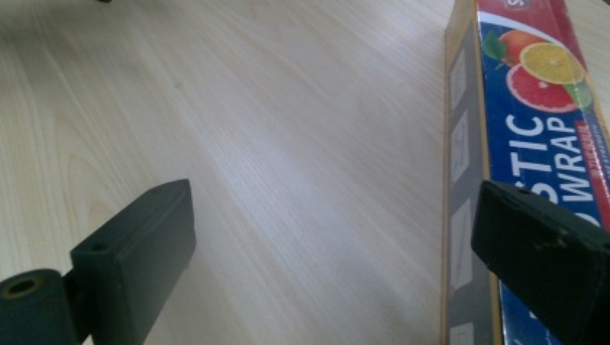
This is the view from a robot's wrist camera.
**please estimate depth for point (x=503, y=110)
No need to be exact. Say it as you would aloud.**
fourteen centimetres

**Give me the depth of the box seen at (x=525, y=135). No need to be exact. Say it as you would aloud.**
thirteen centimetres

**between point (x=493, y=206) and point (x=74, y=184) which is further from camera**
point (x=74, y=184)

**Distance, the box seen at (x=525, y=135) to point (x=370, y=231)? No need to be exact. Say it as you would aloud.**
eight centimetres

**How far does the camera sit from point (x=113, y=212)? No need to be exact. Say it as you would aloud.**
seventeen centimetres

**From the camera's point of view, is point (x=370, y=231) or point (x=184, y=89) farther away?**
point (x=184, y=89)

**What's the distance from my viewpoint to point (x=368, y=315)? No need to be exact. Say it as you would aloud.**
fourteen centimetres

